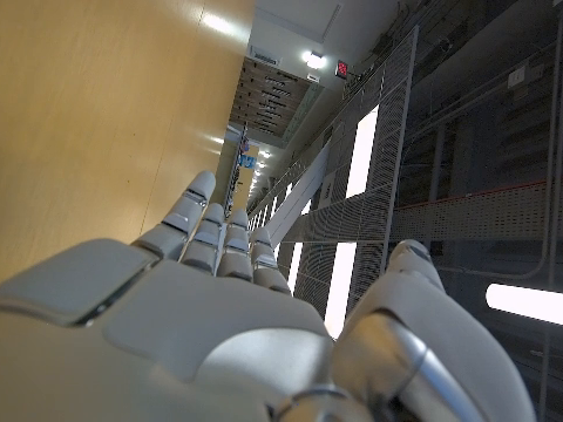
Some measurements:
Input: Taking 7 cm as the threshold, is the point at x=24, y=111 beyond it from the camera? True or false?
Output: True.
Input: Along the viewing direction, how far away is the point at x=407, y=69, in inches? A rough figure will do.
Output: Somewhere near 113 in.
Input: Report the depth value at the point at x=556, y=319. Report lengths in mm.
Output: 1236 mm, roughly.
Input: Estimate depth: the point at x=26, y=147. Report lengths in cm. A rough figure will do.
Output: It's 16 cm away.
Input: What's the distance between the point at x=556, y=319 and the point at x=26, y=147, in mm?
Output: Around 1916 mm.
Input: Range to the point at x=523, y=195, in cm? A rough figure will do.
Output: The point at x=523, y=195 sits about 171 cm away.
